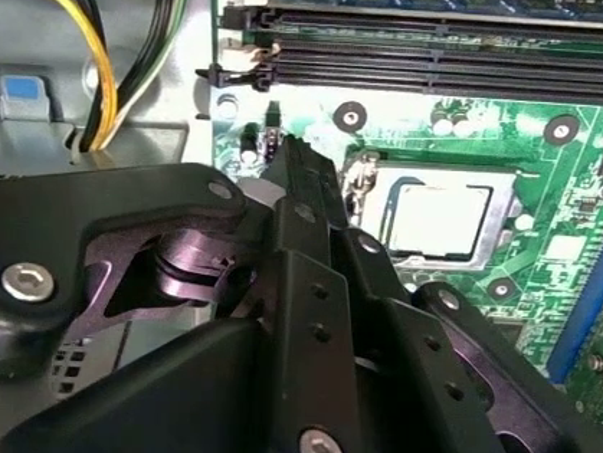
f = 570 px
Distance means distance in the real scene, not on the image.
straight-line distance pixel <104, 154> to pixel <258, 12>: 2.8 inches
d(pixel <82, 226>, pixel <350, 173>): 5.6 inches
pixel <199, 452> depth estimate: 2.6 inches
